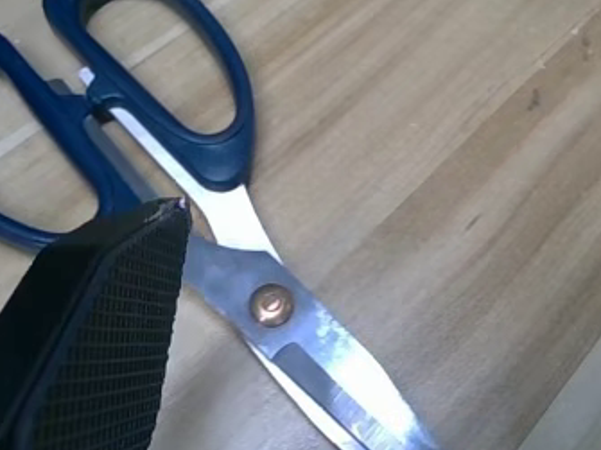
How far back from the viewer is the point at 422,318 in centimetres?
16.7

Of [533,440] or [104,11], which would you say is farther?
[104,11]

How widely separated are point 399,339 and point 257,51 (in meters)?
0.089

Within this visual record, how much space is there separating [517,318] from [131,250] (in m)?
0.110

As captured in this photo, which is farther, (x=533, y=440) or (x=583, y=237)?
(x=583, y=237)

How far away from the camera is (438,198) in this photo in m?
0.180

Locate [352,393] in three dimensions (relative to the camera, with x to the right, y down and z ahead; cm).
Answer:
(1.1, 3.5, 15.3)

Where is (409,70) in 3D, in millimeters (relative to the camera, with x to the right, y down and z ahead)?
(31, -44, 196)

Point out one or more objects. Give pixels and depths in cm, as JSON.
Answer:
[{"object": "large blue-looped scissors", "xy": [146, 142], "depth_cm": 17.8}]

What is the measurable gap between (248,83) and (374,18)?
0.047 meters

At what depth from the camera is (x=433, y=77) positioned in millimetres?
195

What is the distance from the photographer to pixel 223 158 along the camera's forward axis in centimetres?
17.4

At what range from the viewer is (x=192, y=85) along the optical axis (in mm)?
192

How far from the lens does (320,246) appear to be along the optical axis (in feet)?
0.570

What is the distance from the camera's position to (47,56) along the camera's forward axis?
193 millimetres

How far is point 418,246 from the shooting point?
0.174 m

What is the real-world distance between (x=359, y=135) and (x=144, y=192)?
0.057 m

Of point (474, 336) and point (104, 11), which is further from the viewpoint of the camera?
point (104, 11)
